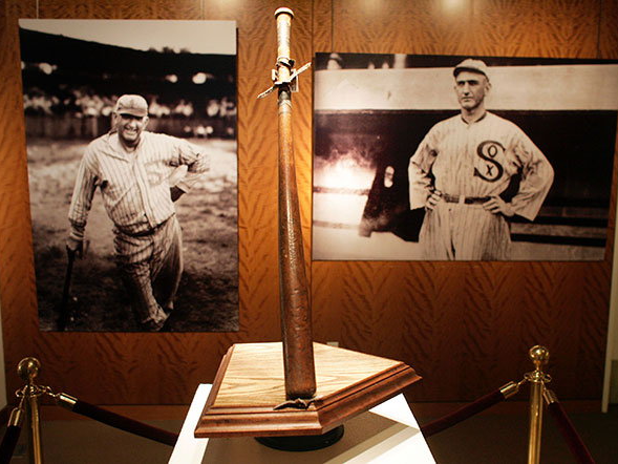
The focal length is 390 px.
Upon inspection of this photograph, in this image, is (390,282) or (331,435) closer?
(331,435)

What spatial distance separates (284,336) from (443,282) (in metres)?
1.96

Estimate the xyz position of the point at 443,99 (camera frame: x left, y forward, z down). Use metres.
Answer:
(-0.92, 2.68, -0.91)

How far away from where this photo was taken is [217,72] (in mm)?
2597

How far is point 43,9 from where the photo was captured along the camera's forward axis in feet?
8.28

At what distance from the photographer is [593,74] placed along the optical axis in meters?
2.72

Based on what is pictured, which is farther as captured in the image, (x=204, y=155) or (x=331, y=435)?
(x=204, y=155)

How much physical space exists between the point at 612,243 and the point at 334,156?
83.0 inches

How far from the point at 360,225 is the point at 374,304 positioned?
0.58 m

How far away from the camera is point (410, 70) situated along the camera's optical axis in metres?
2.66

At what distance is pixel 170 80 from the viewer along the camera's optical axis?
2582 millimetres

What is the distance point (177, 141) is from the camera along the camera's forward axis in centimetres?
262

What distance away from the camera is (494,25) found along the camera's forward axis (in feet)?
8.78

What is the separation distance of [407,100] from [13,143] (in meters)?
2.70

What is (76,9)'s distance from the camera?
2.53 m

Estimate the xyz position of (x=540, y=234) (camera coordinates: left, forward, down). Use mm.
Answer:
(-1651, 2810, 19)

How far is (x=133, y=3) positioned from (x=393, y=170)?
2.06 metres

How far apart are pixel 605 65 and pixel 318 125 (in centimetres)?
202

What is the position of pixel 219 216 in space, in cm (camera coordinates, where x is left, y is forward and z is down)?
(62, 269, -11)

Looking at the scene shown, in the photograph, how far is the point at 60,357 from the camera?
2732 millimetres

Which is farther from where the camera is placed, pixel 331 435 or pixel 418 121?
pixel 418 121
